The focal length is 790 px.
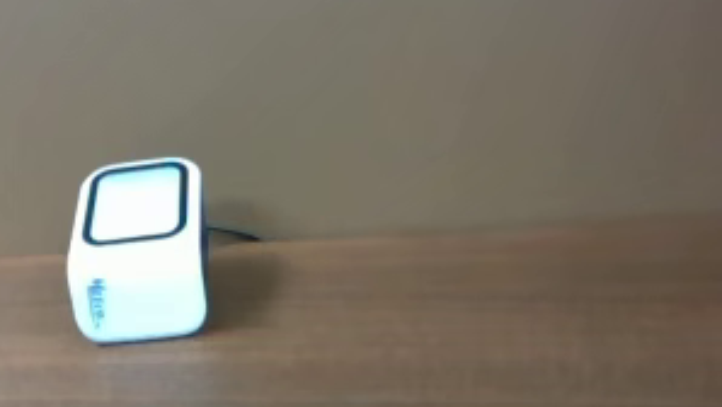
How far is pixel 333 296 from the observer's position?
1.785 ft

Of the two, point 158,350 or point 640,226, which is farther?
point 640,226

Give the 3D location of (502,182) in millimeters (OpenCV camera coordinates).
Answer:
(102, -14, 620)

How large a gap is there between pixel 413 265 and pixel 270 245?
0.394ft

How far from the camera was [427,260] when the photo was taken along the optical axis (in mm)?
587

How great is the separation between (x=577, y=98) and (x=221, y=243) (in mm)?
285

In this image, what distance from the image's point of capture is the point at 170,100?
1.953 feet

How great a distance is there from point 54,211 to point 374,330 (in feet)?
1.004

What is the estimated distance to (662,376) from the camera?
43.9cm

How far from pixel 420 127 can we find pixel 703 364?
0.250 meters

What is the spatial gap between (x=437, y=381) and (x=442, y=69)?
0.785 ft

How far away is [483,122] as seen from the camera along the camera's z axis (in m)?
0.601

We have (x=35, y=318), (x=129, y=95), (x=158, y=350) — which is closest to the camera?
(x=158, y=350)

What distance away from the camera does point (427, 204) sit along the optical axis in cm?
62.7

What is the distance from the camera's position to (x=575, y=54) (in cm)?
58.2

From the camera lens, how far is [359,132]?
1.985 ft

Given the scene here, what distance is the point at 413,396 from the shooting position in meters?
0.434

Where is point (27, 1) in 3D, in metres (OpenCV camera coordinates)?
(-0.249, -0.153, 0.566)

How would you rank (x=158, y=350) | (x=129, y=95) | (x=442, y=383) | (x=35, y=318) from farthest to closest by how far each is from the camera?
(x=129, y=95) > (x=35, y=318) > (x=158, y=350) > (x=442, y=383)

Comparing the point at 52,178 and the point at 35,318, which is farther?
the point at 52,178

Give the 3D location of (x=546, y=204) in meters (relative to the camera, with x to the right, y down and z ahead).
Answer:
(0.134, 0.002, 0.625)

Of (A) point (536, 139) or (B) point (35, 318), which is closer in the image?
(B) point (35, 318)

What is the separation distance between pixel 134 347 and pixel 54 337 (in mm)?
65
